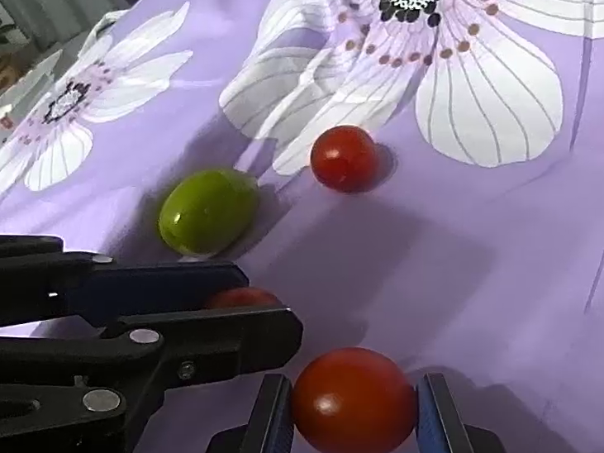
Judging by the image, how wide do you think the green fruit located at [207, 210] is, in millimeters? Reply in plain English.
Answer:
Maybe 42 mm.
If you measured straight from the green fruit located at [207, 210] to the dark red tomato located at [354, 404] with a ruler, what would you get, in millimeters? Reply in plain English.
Answer:
It comes to 114 mm.
